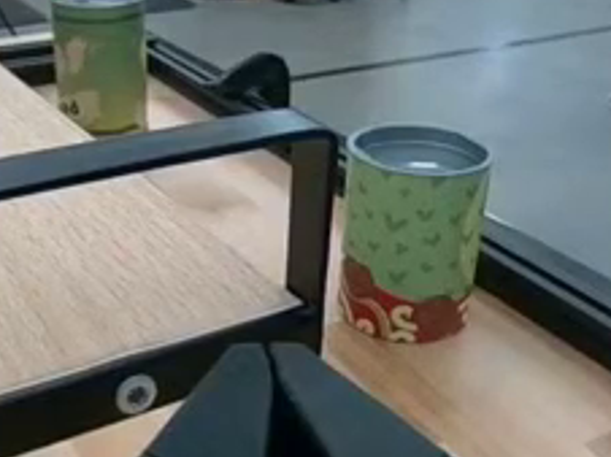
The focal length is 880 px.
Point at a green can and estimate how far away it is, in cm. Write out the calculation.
Position in the image: (95, 55)
Opposite edges: (55, 62), (145, 59)
Size in the image = sqrt((145 - 55)^2 + (62 - 59)^2) = 90 px
Physical size ≈ 6.5 cm
Depth = focal length * physical size / size in the image = 880 * 6.5 / 90 = 63.6 cm
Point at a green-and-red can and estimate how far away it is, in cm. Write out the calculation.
Position in the image: (417, 233)
Opposite edges: (412, 342), (418, 126)
Size in the image = sqrt((418 - 412)^2 + (342 - 126)^2) = 216 px
Physical size ≈ 9.9 cm
Depth = focal length * physical size / size in the image = 880 * 9.9 / 216 = 40.3 cm
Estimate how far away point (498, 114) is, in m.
3.511
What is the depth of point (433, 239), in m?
0.385
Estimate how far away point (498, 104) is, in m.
3.643
